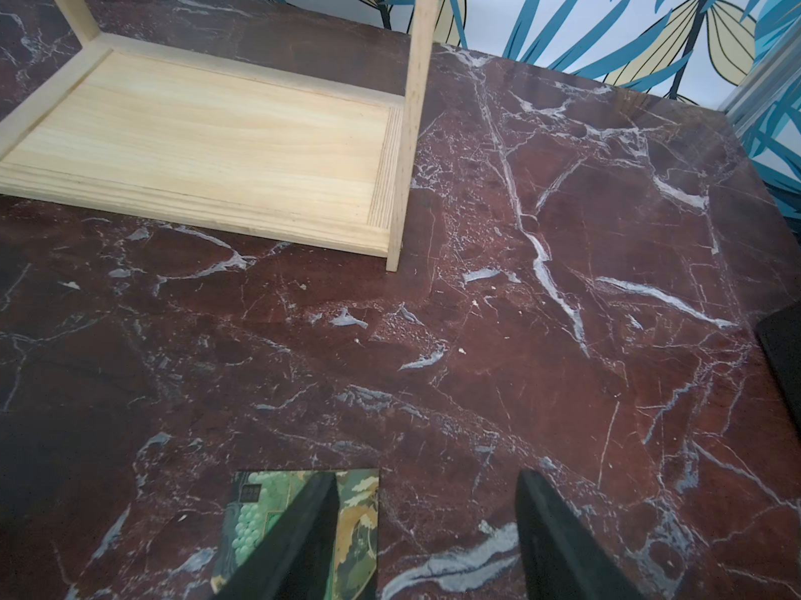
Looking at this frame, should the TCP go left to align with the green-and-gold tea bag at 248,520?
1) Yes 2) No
1
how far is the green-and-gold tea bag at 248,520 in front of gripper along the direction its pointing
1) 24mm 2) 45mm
2
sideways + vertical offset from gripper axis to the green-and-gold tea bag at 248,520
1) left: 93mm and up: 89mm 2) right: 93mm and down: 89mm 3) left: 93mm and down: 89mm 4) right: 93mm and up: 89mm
3
